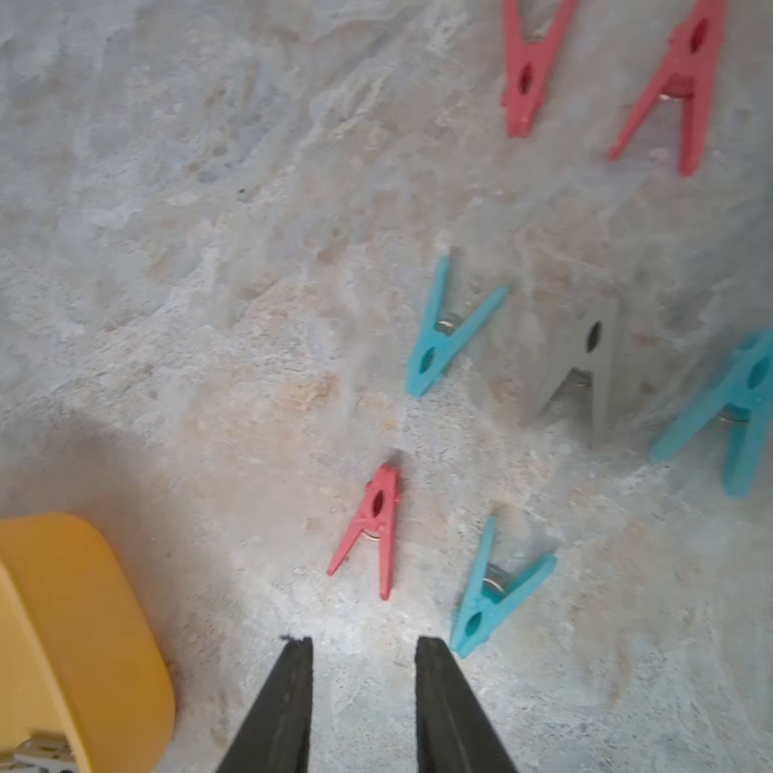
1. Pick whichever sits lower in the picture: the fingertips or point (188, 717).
In the picture, point (188, 717) appears lower than the fingertips.
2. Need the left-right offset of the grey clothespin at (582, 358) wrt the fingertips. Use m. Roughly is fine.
My estimate is 0.09 metres to the right.
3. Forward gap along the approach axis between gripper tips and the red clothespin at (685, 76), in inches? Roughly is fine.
Something like 5 inches.
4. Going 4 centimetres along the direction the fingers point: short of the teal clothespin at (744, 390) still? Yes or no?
Yes.
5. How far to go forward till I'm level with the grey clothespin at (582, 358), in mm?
Roughly 102 millimetres.
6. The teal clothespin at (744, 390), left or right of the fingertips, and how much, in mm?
Close to 132 millimetres to the right.
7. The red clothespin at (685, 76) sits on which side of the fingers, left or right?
Right.
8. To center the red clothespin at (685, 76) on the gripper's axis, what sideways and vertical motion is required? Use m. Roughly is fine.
You'd move 0.11 metres to the right and 0.12 metres up.
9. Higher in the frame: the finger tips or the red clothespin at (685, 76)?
The red clothespin at (685, 76) is higher in the frame.
